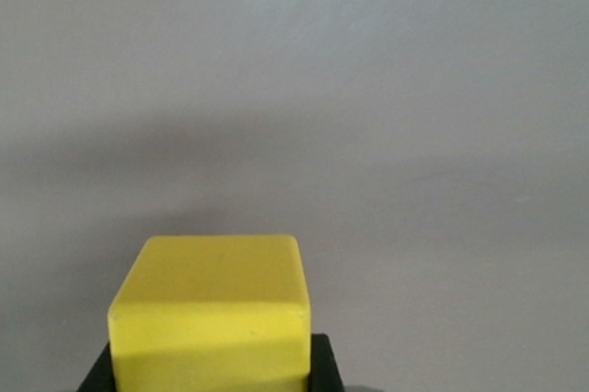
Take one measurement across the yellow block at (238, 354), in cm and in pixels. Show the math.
Actual size ~ 4.9 cm
Opposite edges: (113, 354), (309, 354)
Apparent size = 309 - 113 = 196 px
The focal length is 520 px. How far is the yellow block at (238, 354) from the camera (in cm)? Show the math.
Depth = focal length * actual size / apparent size = 520 * 4.9 / 196 = 13.0 cm
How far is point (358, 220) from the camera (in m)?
0.284
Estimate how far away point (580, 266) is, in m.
0.286
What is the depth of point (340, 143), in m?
0.276
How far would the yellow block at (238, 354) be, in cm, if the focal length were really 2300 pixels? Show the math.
Depth = focal length * actual size / apparent size = 2300 * 4.9 / 196 = 57.5 cm
